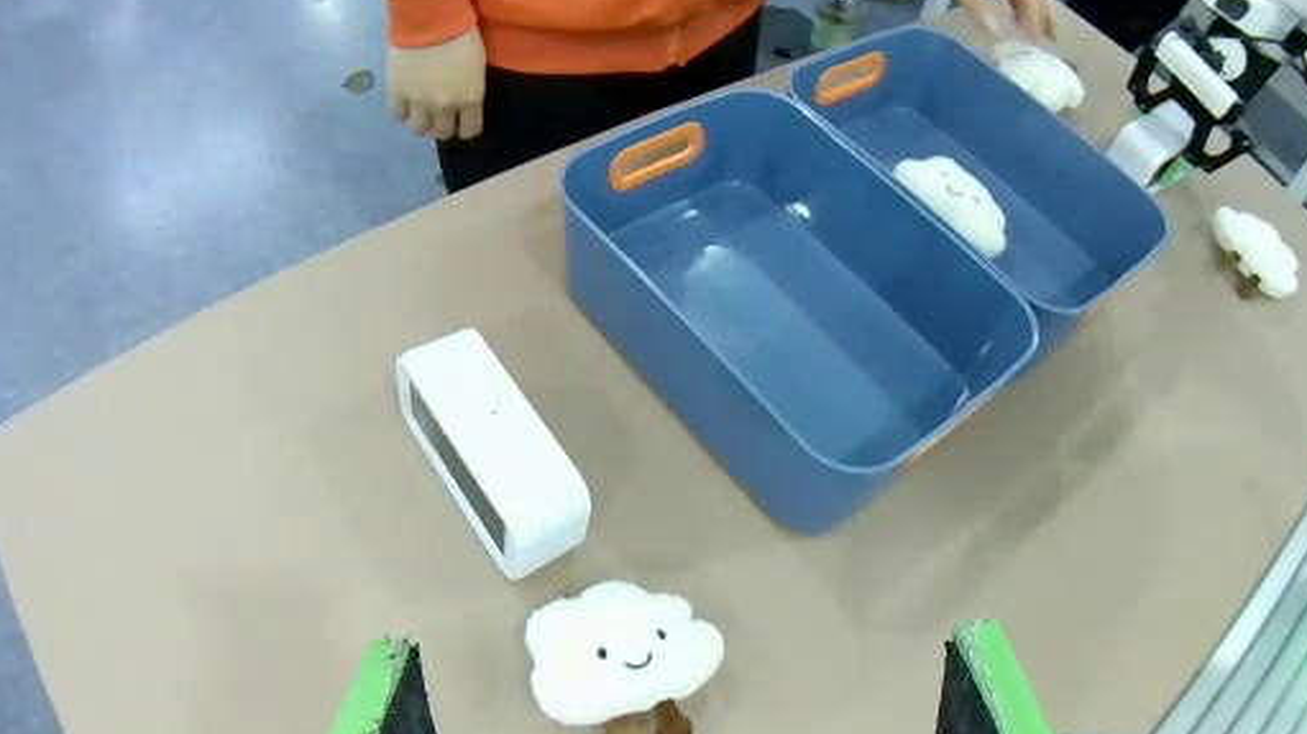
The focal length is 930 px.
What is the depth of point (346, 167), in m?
1.872
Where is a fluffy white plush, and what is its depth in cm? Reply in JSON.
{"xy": [622, 648], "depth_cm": 45.1}
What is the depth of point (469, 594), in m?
0.501
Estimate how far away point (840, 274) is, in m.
0.669
